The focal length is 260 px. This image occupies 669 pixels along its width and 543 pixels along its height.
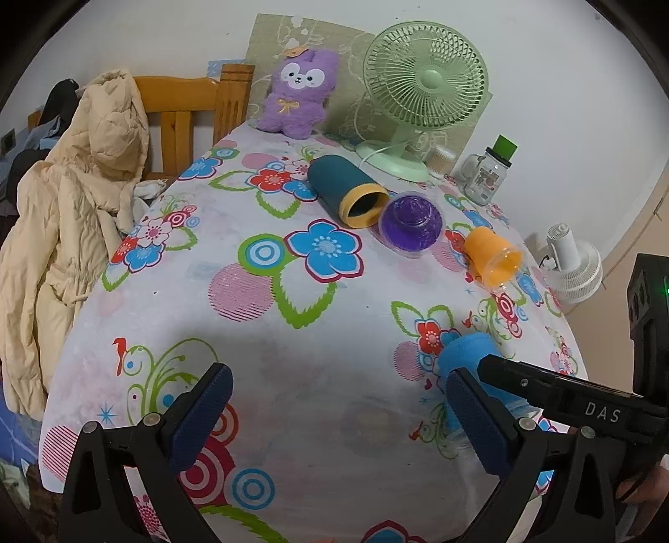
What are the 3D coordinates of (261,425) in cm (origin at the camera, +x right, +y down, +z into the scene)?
(-5.0, 8.7, 14.7)

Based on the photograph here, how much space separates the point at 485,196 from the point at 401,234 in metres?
0.366

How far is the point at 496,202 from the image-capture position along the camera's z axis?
0.681 m

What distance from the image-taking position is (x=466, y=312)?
0.898 ft

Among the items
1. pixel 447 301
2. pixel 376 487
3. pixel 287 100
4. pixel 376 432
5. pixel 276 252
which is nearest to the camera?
pixel 376 487

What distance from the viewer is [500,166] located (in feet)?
1.496

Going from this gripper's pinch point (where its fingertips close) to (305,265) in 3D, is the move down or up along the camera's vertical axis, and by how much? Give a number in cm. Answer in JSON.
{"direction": "up", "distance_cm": 6.0}

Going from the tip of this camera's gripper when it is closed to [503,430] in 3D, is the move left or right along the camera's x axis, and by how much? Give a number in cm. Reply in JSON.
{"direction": "right", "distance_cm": 5.4}

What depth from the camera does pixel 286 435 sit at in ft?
0.484

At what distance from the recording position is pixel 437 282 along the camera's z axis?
0.950 ft

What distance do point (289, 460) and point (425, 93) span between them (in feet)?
1.607

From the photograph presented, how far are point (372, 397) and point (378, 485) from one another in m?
0.069

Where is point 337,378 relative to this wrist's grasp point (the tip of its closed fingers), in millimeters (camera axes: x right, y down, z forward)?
(0, 30, 54)

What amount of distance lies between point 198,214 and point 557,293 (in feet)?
3.232

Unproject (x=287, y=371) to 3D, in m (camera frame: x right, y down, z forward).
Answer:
(-0.036, 0.058, 0.177)

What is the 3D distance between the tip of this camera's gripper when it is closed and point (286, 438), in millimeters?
71

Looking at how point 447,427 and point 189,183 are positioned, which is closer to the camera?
point 447,427

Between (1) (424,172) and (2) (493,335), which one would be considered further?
(1) (424,172)

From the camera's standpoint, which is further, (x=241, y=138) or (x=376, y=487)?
(x=241, y=138)

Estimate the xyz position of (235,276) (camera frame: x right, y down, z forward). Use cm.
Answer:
(-9.0, -1.3, 21.4)

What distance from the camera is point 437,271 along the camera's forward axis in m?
0.304

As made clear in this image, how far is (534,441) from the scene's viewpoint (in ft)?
0.168

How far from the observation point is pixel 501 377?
12.8cm

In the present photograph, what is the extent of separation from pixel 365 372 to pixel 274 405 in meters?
0.075

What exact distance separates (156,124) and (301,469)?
78.3 cm

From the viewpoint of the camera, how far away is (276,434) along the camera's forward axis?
146 mm

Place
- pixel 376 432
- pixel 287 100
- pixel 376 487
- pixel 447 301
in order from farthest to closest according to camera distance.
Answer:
pixel 287 100 → pixel 447 301 → pixel 376 432 → pixel 376 487
